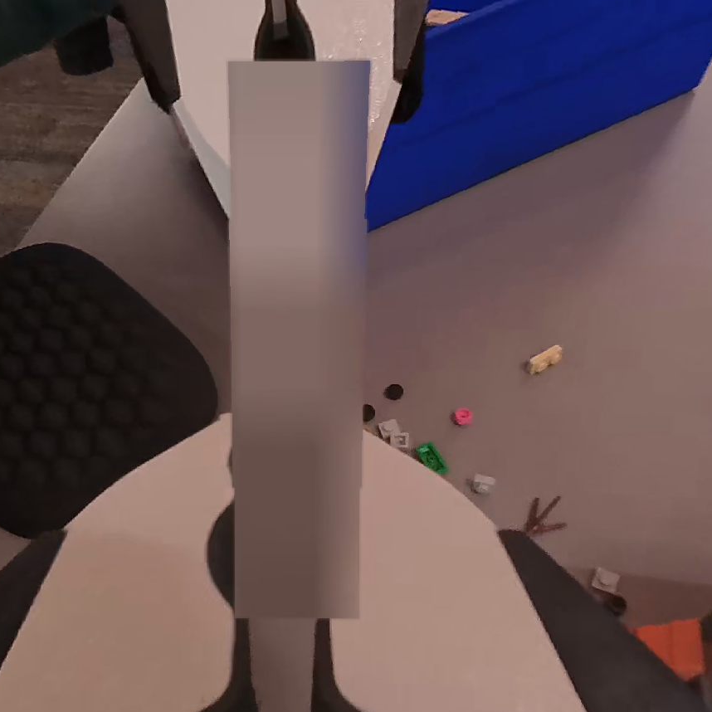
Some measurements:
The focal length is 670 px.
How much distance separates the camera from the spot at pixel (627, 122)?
44.5cm

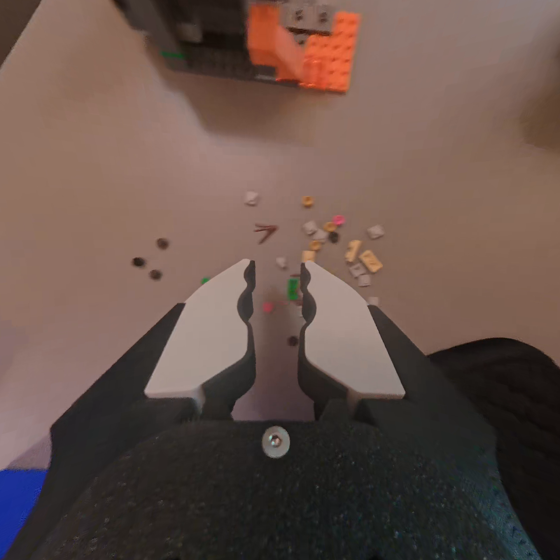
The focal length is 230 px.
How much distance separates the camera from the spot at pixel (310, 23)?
15.8cm

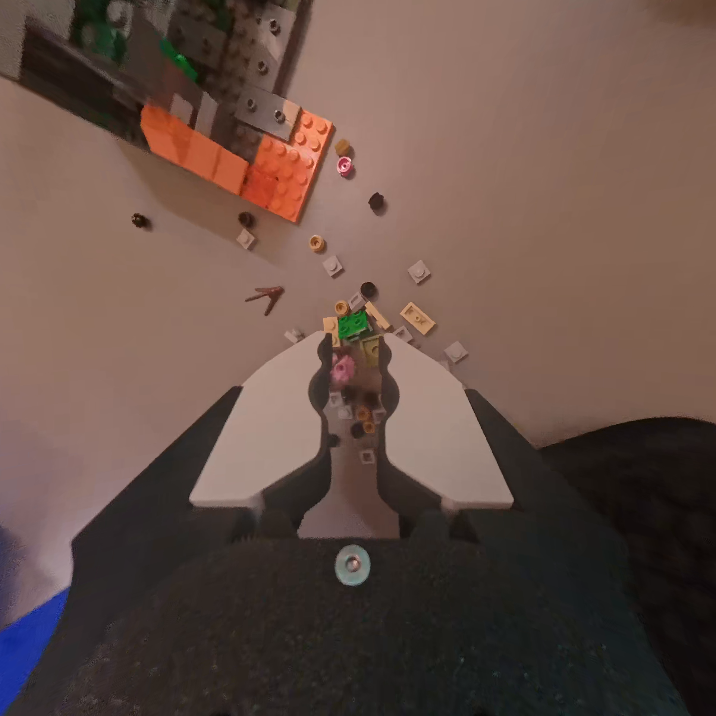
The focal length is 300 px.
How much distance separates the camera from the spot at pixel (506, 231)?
13.5cm

